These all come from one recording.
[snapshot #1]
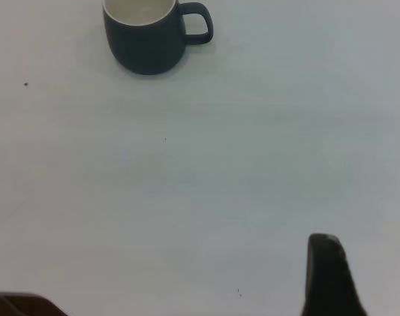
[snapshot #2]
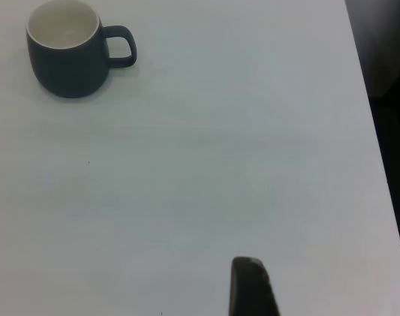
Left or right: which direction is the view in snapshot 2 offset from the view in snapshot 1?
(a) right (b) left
(a)
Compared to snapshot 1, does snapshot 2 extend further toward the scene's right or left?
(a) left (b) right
(b)
